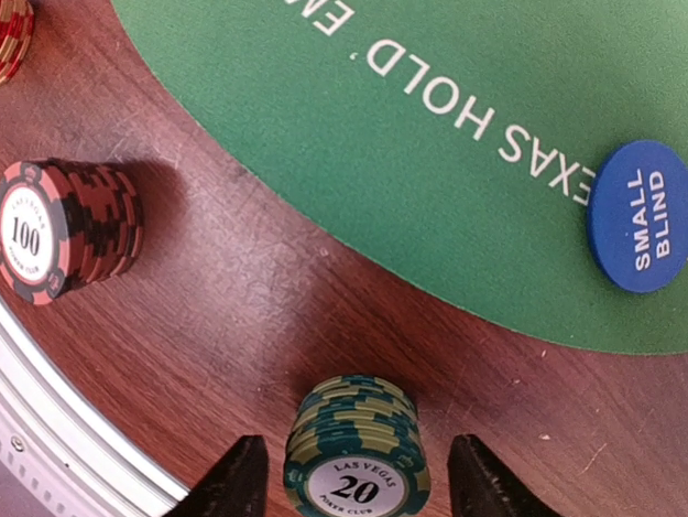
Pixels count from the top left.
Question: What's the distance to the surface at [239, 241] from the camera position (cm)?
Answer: 10.6 cm

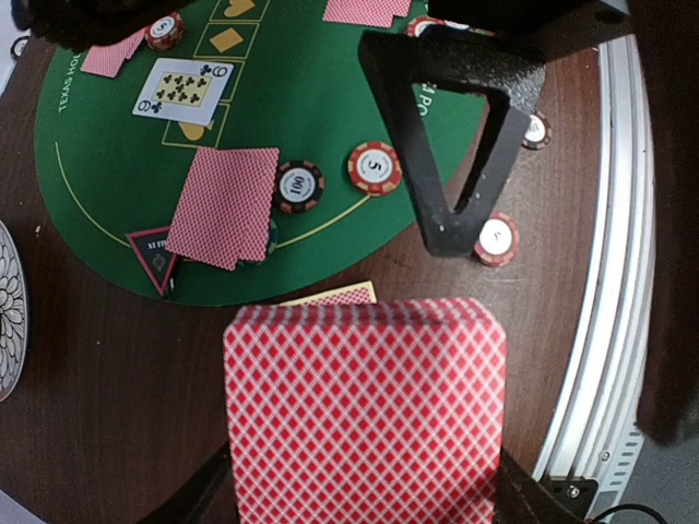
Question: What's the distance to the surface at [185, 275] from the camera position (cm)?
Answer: 27.4 cm

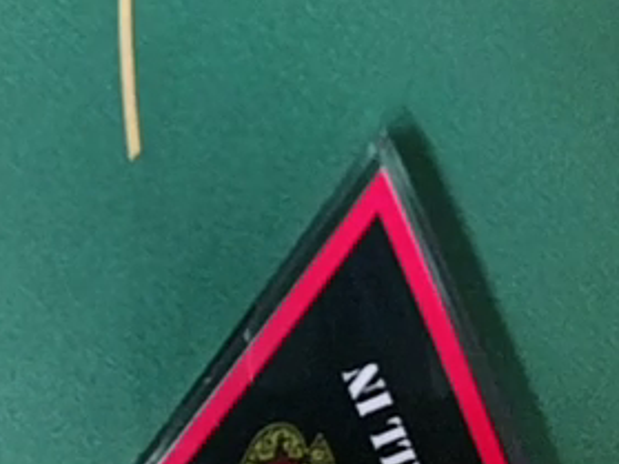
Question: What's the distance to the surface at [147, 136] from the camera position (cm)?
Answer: 10.3 cm

